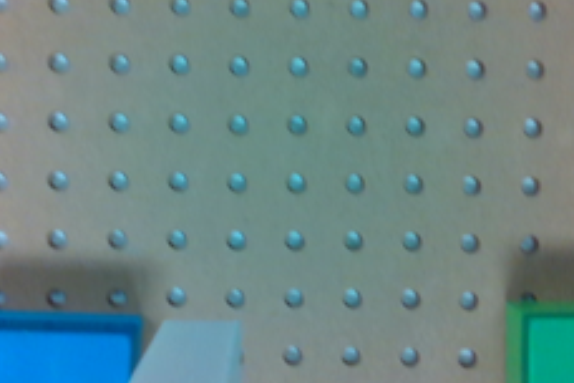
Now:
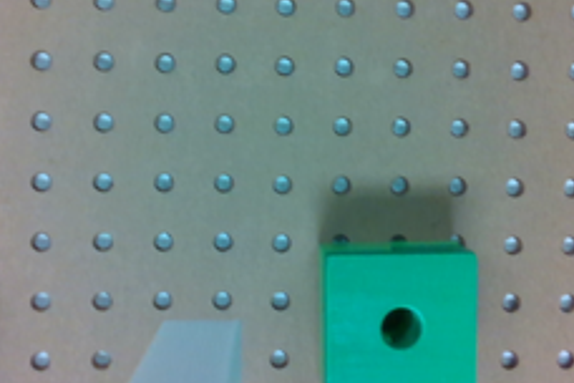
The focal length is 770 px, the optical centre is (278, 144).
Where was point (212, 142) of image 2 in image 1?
[401, 202]
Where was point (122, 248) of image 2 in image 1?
[312, 304]
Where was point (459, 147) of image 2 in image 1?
out of view
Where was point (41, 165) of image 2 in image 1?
[236, 224]
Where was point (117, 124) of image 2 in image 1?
[309, 185]
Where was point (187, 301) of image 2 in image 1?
[375, 357]
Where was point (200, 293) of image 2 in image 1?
[387, 349]
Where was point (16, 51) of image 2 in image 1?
[214, 116]
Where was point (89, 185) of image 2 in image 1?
[281, 243]
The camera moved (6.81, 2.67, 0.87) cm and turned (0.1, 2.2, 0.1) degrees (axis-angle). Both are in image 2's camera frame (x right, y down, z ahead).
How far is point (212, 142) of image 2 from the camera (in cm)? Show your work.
In image 1: (401, 202)
Lens distortion: small
Without the rotation = (401, 202) rotated by (-0.1, -2.2, -0.1) degrees = (371, 203)
Disparity in x = 371 − 212 = 159 px
Pixels from centre = 371 − 278 = 93 px
Depth = (focal length × move right − pixels from centre × move ahead) / disparity = (770 × 6.81 − 93 × 0.87) / 159 = (5243.7 − 80.91) / 159 = 5162.79 / 159 = 32.5 cm
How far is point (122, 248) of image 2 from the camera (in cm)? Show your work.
In image 1: (312, 304)
Lens distortion: small
Without the rotation = (312, 304) rotated by (-0.1, -2.2, -0.1) degrees = (283, 305)
Disparity in x = 283 − 122 = 161 px
Pixels from centre = 283 − 278 = 5 px
Depth = (focal length × move right − pixels from centre × move ahead) / disparity = (770 × 6.81 − 5 × 0.87) / 161 = (5243.7 − 4.35) / 161 = 5239.35 / 161 = 32.5 cm
